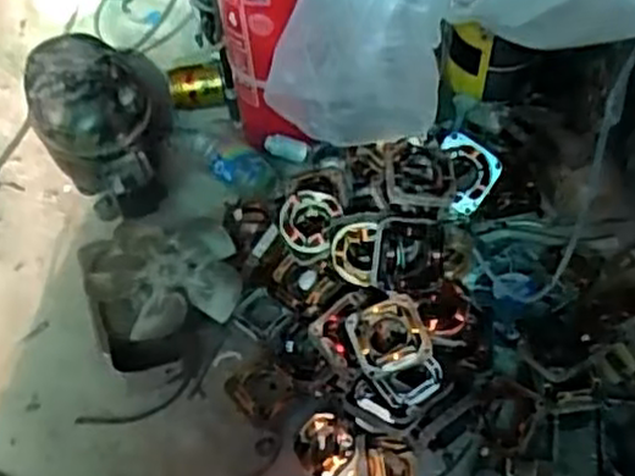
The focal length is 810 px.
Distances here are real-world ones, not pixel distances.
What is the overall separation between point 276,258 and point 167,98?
358mm

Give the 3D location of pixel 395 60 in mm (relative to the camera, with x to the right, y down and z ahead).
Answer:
(57, -126, 596)

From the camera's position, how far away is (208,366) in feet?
3.32

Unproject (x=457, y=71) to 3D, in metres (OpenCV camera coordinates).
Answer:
(0.207, -0.242, 1.207)

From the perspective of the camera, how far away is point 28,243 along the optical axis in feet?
3.65

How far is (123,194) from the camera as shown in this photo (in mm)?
1056

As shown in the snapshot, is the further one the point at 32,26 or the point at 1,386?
the point at 32,26

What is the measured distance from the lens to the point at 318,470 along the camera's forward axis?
918mm

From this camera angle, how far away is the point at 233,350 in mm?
1026

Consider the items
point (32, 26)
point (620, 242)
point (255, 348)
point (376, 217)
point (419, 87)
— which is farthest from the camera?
point (32, 26)

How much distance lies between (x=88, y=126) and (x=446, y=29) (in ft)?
1.70

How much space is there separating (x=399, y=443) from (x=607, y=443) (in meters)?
0.26

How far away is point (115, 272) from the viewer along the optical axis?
3.340 ft

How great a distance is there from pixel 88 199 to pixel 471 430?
616 mm

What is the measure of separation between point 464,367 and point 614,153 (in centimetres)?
40.1

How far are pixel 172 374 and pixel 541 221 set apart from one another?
0.54m

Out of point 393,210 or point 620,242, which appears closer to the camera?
point 393,210

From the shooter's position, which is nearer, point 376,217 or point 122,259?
point 376,217

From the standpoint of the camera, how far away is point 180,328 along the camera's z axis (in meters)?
0.98

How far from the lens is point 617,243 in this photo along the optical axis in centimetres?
110.1

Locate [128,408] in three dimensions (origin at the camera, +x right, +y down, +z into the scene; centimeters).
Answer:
(-22.7, 20.7, 98.3)

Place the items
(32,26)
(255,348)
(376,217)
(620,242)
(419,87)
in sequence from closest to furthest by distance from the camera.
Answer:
(419,87) → (376,217) → (255,348) → (620,242) → (32,26)

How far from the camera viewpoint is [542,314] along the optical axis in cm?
99.4
